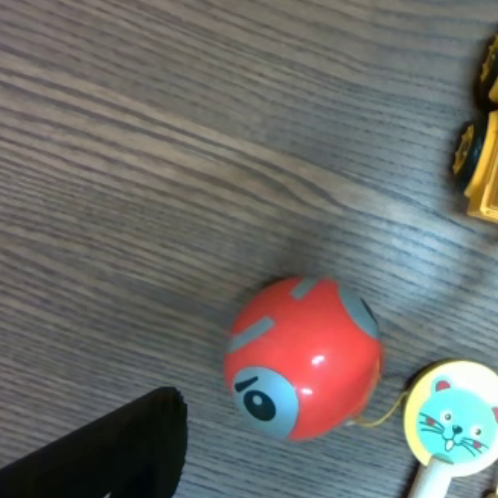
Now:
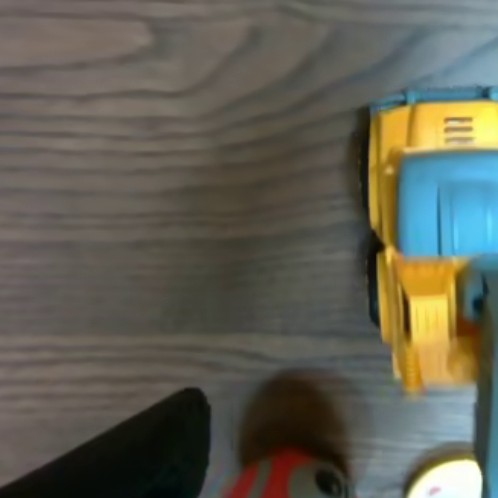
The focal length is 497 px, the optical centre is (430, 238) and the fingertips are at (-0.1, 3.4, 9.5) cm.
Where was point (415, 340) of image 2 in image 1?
out of view
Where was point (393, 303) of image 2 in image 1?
out of view
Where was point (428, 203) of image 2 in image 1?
out of view
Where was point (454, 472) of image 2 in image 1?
[467, 370]
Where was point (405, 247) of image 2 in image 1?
out of view
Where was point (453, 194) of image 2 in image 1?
out of view
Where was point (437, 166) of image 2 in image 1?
out of view
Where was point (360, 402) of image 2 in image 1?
[398, 275]
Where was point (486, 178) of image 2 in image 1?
out of view
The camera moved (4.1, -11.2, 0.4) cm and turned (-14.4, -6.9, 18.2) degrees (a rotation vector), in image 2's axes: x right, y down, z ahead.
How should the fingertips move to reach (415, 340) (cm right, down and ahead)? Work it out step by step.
In image 1: out of view, so can't triangulate
Depth by eye ≈ 14.4 cm
Right of the camera = (x - centre x) * depth / focal length = (415 - 430) * 14.4 / 497 = -0.4 cm
Down from the camera = (y - centre y) * depth / focal length = (340 - 238) * 14.4 / 497 = 3.0 cm
From the fingertips = (right, down, depth) - fingertips = (-0.4, 3.0, 14.4) - (-0.1, 3.4, 9.5) = (-0.3, -0.4, 4.9) cm
Would the fingertips close on that exact spot? no
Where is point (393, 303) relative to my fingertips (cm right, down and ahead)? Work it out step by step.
In image 1: out of view, so can't triangulate
Depth by eye ≈ 16.2 cm
Right of the camera = (x - centre x) * depth / focal length = (393 - 430) * 16.2 / 497 = -1.2 cm
Down from the camera = (y - centre y) * depth / focal length = (303 - 238) * 16.2 / 497 = 2.1 cm
From the fingertips = (right, down, depth) - fingertips = (-1.2, 2.1, 16.2) - (-0.1, 3.4, 9.5) = (-1.1, -1.3, 6.7) cm
Would the fingertips close on that exact spot? no
